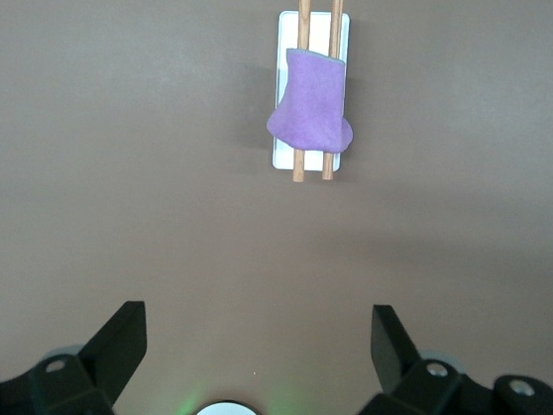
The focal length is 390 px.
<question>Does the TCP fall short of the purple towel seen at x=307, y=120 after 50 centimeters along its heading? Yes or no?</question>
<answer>No</answer>
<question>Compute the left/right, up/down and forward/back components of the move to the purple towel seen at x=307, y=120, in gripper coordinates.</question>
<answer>Right by 40 millimeters, up by 110 millimeters, forward by 327 millimeters</answer>
